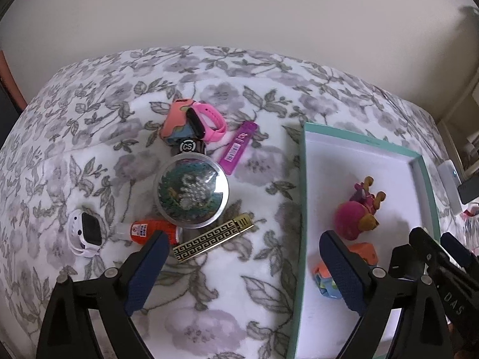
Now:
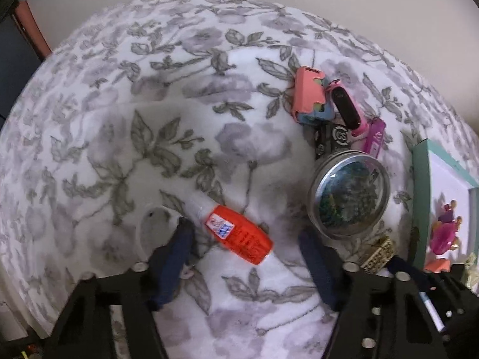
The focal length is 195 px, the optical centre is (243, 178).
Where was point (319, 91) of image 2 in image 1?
[182, 116]
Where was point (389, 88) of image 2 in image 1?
[274, 91]
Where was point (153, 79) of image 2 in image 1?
[84, 132]
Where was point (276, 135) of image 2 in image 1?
[150, 158]
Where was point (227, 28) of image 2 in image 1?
[137, 80]
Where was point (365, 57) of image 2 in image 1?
[254, 71]
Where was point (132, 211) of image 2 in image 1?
[67, 221]
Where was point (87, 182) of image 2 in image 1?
[46, 206]
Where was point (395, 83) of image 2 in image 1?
[286, 84]
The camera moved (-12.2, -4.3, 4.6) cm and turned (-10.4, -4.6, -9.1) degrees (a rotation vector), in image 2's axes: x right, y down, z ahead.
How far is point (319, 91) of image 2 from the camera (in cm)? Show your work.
Match in image 1: (182, 116)
Lens distortion: too large to triangulate
Depth ~ 17.6 cm
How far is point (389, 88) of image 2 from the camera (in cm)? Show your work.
Match in image 1: (274, 91)
Lens distortion: too large to triangulate
Depth ~ 21.2 cm
